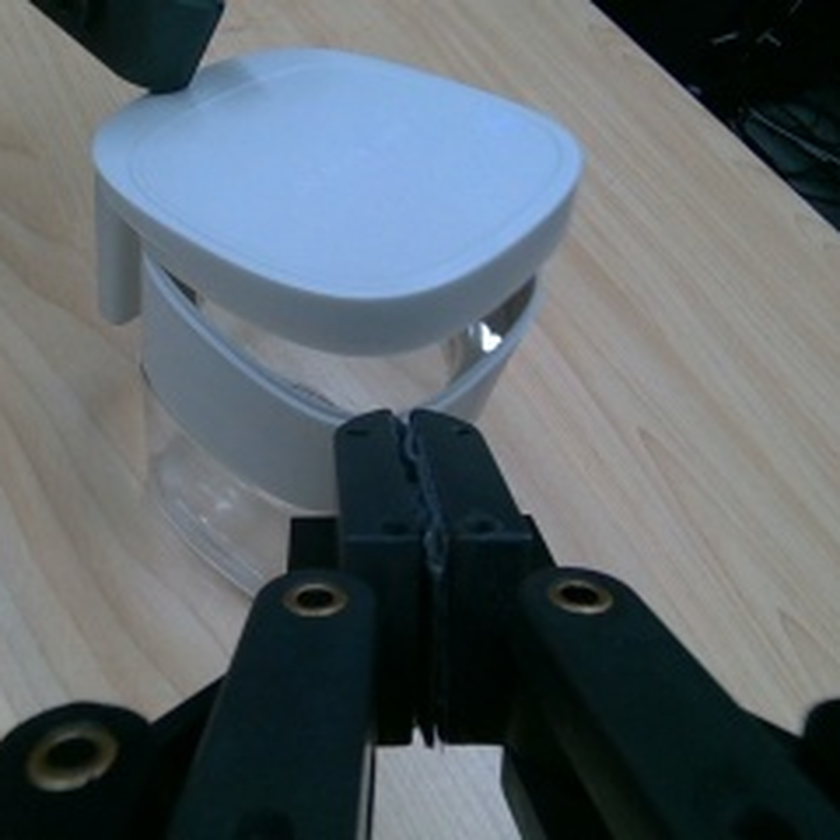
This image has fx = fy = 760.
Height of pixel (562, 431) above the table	0.0 cm
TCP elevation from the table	12.2 cm
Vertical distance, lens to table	21.7 cm
